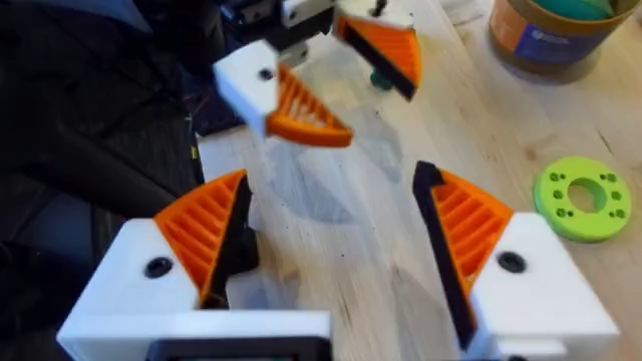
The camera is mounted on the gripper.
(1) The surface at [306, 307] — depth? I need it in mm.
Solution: 375 millimeters
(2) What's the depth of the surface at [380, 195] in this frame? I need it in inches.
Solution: 16.5 inches
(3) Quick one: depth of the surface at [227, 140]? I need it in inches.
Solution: 18.1 inches
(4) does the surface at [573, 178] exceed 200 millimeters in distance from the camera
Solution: yes
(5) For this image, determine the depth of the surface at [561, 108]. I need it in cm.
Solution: 44.8 centimeters
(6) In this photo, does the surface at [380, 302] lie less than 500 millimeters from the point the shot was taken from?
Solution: yes
